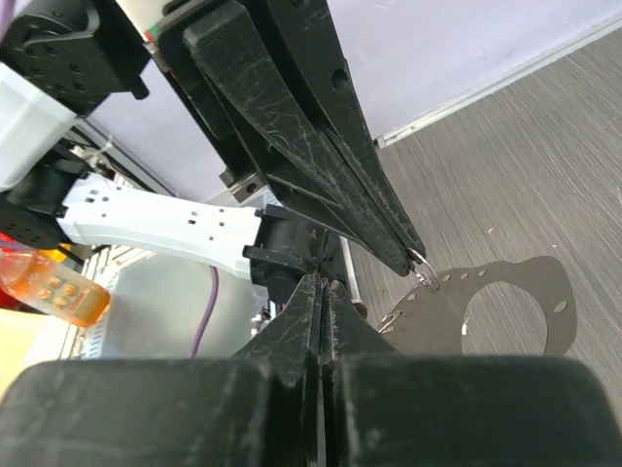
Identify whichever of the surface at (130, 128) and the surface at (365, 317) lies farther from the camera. Checking the surface at (130, 128) against the surface at (365, 317), the farther from the camera turns out to be the surface at (130, 128).
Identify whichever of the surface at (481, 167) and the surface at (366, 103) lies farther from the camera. Checking the surface at (481, 167) against the surface at (366, 103), the farther from the camera turns out to be the surface at (366, 103).
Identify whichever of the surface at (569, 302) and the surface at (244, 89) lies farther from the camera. Checking the surface at (569, 302) against the surface at (244, 89), the farther from the camera turns out to be the surface at (569, 302).
